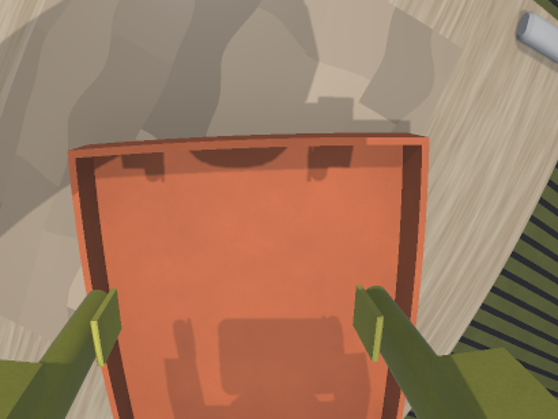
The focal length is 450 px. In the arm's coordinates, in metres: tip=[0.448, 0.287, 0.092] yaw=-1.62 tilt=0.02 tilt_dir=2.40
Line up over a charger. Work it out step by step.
Charger: at (547, 40)
Where the gripper would land: (238, 214)
Gap right in the image ≈ 0.199 m
Gap up in the image ≈ 0.119 m
Image right, in the arm's axes = (cos(yaw), sin(yaw)) = (cos(-1.62), sin(-1.62)) = (-0.049, -0.999)
Image up, in the arm's axes = (-sin(yaw), cos(yaw)) = (0.999, -0.049)
Move = gap right × image right + gap up × image up = 0.199 × (-0.049, -0.999) + 0.119 × (0.999, -0.049) = (0.109, -0.205) m
Target = tip + move = (0.448, 0.287) + (0.109, -0.205) = (0.557, 0.082) m
Length of the move = √(0.109² + (-0.205)²) = 0.232 m
Already lined up (within 0.02 m)? 0.232 ≥ 0.02, so no
